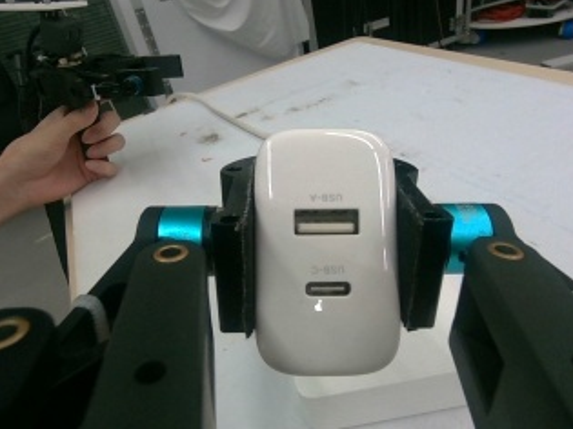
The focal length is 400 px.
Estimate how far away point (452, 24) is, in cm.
259.6
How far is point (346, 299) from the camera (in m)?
0.093
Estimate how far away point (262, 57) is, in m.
1.923
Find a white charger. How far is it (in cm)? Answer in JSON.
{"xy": [328, 326], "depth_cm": 9.3}
